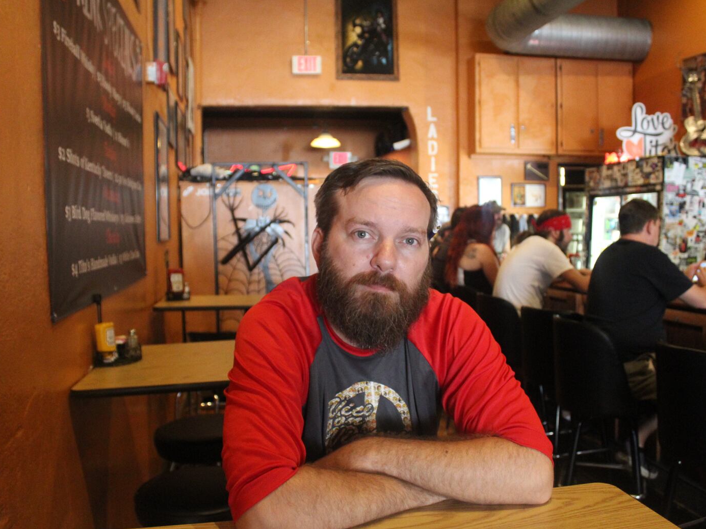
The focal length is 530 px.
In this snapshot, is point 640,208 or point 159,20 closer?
point 640,208

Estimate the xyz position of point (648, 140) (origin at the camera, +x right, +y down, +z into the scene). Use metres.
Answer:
(2.98, -1.26, 5.32)

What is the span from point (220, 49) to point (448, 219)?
3.47 metres

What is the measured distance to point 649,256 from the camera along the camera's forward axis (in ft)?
8.20

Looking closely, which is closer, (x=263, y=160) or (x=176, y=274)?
(x=176, y=274)

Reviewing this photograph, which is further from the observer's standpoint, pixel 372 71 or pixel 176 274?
pixel 372 71

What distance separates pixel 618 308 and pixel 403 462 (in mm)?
2031

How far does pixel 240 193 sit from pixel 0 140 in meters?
3.47

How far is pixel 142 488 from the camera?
151 cm

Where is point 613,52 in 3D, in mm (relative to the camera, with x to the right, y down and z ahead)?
(3192, -2600, 6434)

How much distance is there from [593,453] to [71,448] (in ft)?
8.84

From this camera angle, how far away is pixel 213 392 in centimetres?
393

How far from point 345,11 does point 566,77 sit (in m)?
2.87

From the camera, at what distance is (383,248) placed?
46.0 inches

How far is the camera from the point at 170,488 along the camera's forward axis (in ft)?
4.88

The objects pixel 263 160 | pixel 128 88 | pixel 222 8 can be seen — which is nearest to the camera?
pixel 128 88

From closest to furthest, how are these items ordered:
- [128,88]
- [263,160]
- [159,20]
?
[128,88]
[159,20]
[263,160]

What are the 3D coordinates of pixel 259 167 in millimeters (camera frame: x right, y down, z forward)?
(-875, -909, 4990)

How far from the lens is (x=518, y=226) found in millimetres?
6634

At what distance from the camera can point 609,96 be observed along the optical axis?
6697mm

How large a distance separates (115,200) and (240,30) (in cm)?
490

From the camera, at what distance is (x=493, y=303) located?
3.11 m

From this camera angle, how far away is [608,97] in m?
6.70
